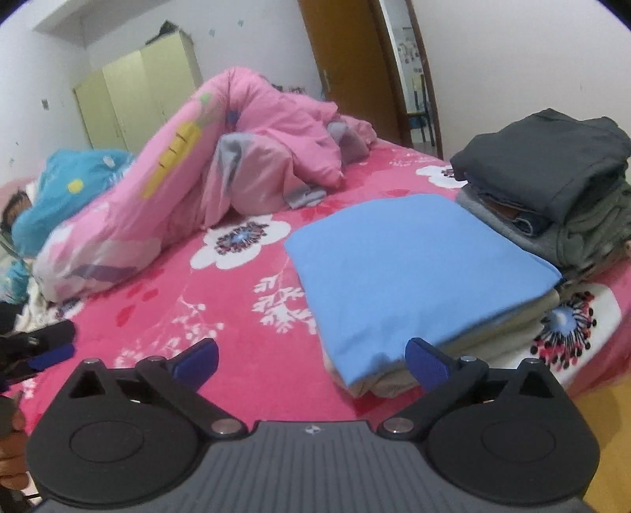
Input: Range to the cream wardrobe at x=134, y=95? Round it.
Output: 168 cm
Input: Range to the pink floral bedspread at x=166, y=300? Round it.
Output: 52 cm
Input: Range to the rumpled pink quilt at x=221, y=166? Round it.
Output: 67 cm
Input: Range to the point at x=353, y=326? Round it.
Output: 23 cm
